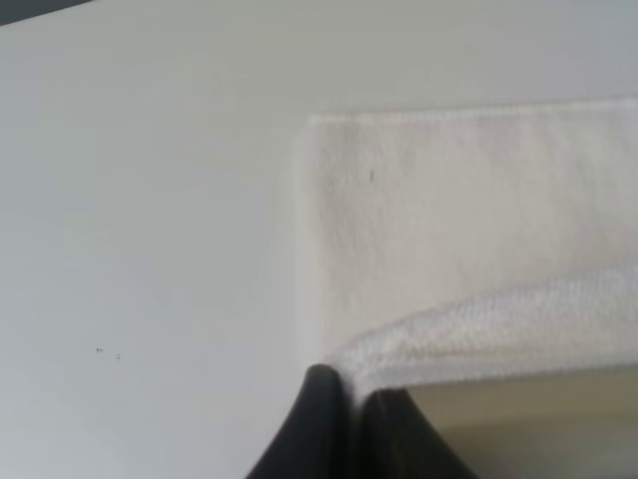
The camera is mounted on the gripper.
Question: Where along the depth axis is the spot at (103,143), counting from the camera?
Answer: approx. 11.5 in

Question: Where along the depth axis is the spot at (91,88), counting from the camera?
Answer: approx. 11.9 in

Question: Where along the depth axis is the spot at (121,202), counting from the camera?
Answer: approx. 11.2 in

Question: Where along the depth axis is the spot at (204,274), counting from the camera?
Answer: approx. 10.7 in

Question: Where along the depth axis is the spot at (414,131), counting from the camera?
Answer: approx. 11.0 in

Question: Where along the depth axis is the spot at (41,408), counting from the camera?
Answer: approx. 9.9 in

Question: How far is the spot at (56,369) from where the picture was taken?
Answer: approx. 10.2 in

